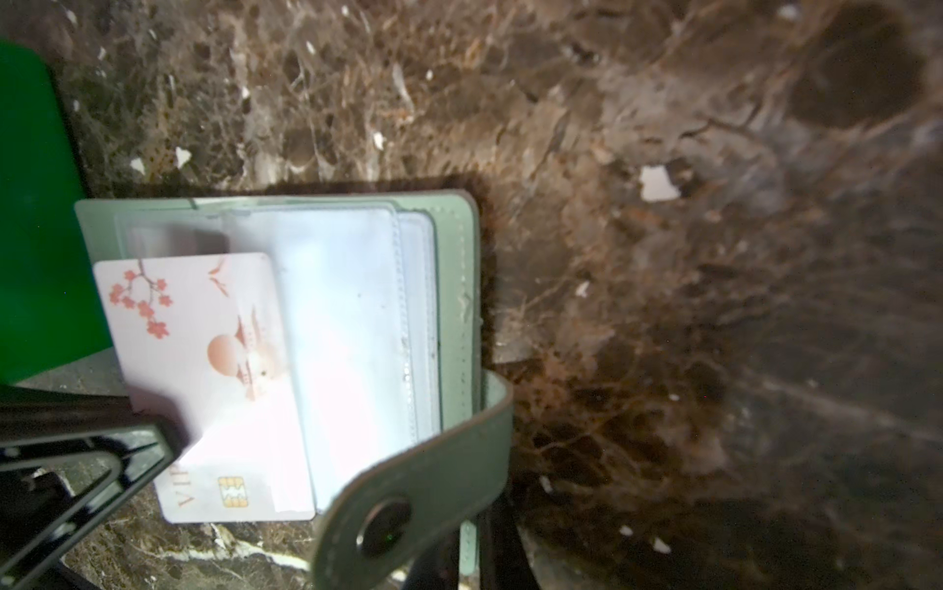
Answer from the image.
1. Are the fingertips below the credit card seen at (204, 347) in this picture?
yes
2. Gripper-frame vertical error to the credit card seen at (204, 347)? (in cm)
3.1 cm up
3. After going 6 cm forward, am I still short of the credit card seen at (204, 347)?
no
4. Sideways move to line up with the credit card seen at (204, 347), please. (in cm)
8.1 cm left
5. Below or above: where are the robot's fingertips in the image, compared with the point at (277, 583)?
above
